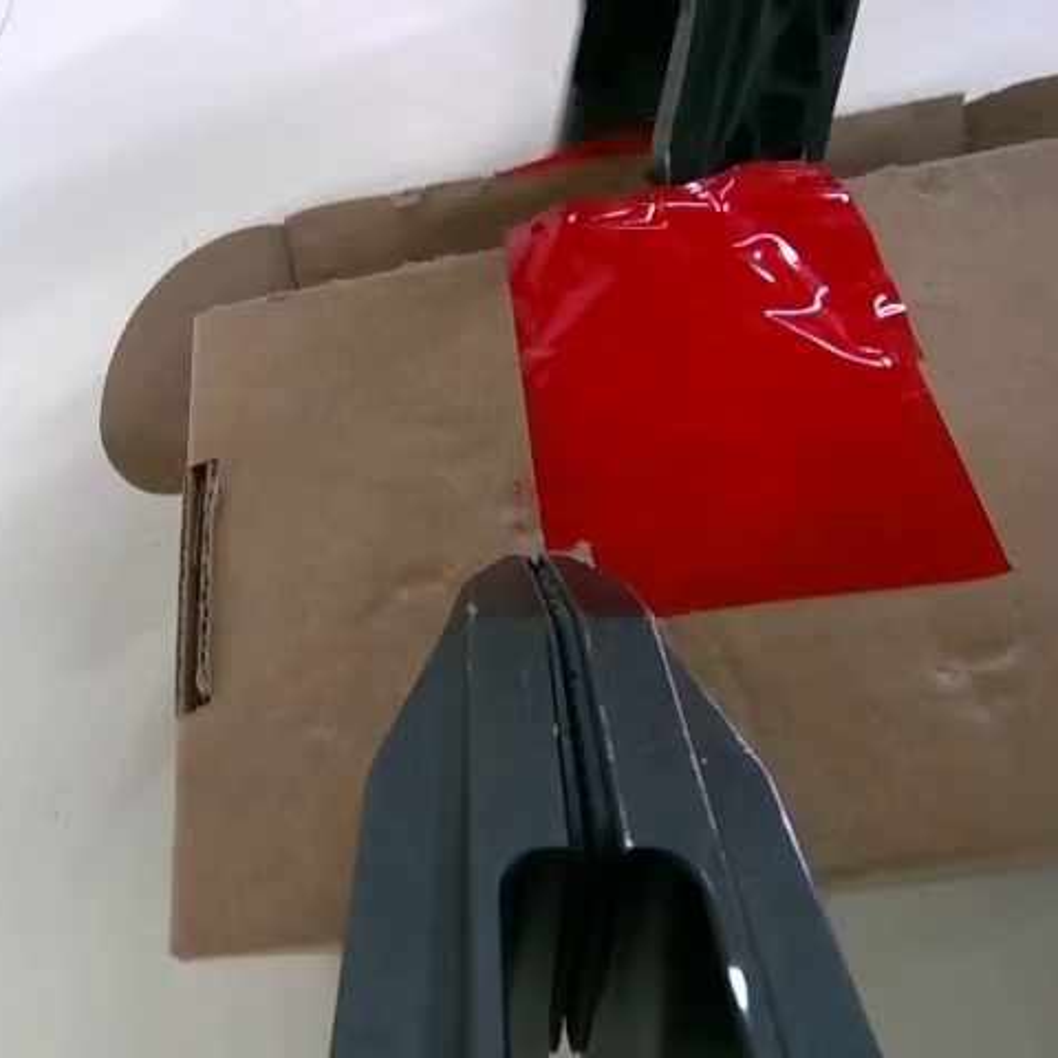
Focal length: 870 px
[request] Teleop here, how wide is the red tape @ [743, 380] so I can set the jaws? No need to be exact.
[reply] approx. 5 cm
[request] For this image, determine the depth of the red tape @ [743, 380]. No need to be exact.
[reply] approx. 11 cm
